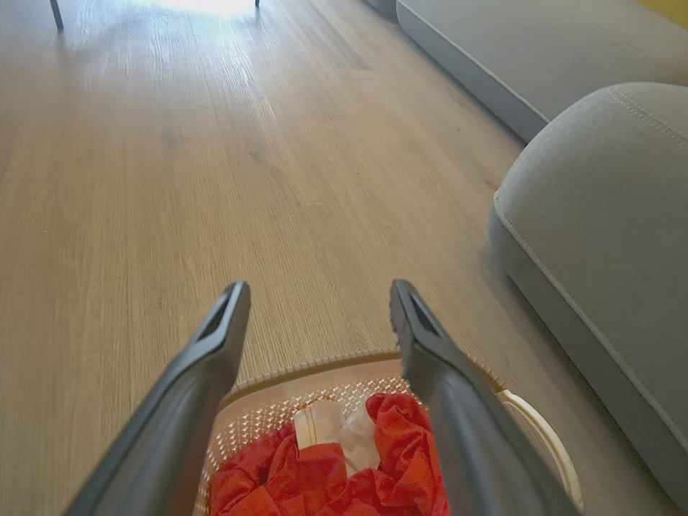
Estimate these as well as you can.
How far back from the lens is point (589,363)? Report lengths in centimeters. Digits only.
49.9

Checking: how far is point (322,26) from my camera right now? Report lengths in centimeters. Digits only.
126.4

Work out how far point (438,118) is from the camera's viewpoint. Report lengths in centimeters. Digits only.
101.3

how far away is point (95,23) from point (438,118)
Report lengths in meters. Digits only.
1.012

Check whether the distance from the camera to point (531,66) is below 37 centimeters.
No.

